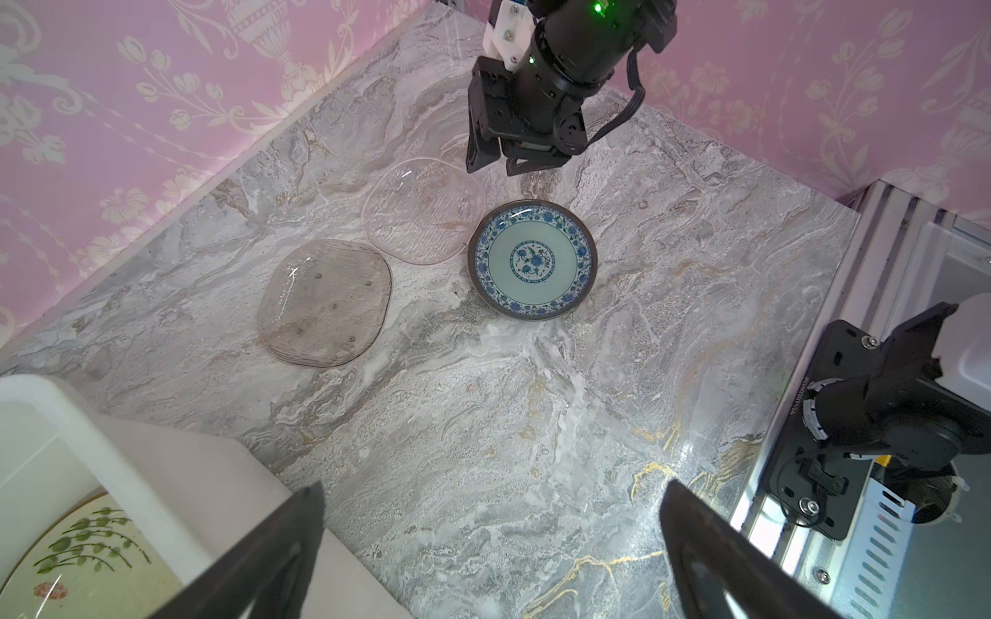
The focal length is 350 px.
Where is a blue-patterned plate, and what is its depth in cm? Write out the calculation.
Position in the image: (531, 248)
Edges: (468, 259), (596, 259)
Apparent size = 596 - 468 = 128 px
True size ≈ 15.1 cm
Distance = focal length · true size / apparent size = 350 · 15.1 / 128 = 41.3 cm
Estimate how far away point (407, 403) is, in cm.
36.7
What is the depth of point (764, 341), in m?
0.380
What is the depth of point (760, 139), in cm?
50.2
